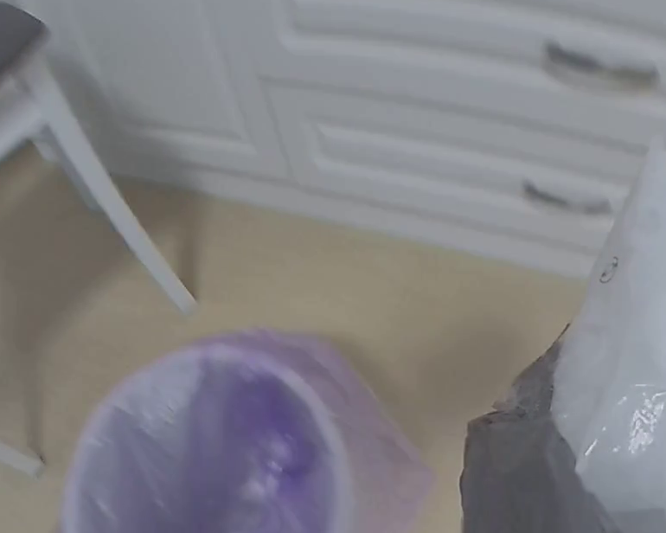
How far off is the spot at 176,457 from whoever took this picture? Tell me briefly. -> 37 cm.
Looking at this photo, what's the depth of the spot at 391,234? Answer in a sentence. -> It's 72 cm away.
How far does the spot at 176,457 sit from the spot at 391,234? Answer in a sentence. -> I get 46 cm.
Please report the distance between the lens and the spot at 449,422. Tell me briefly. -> Depth: 52 cm.
